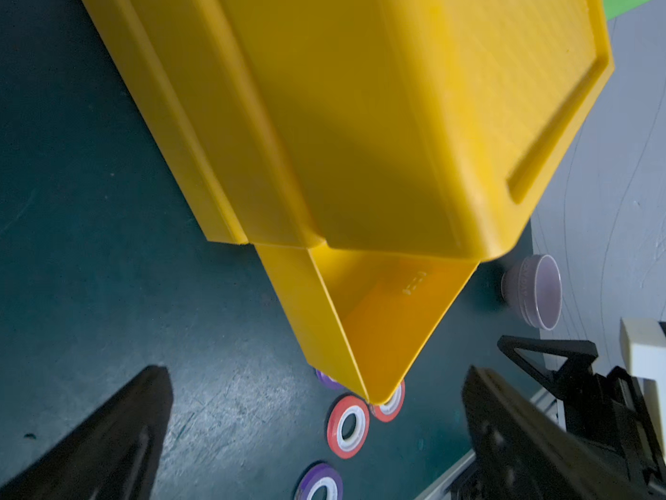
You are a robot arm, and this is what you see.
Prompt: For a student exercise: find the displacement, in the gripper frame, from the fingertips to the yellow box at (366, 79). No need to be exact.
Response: Move the gripper 1 cm to the right, 8 cm up and 2 cm forward.

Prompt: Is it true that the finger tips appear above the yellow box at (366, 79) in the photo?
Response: No.

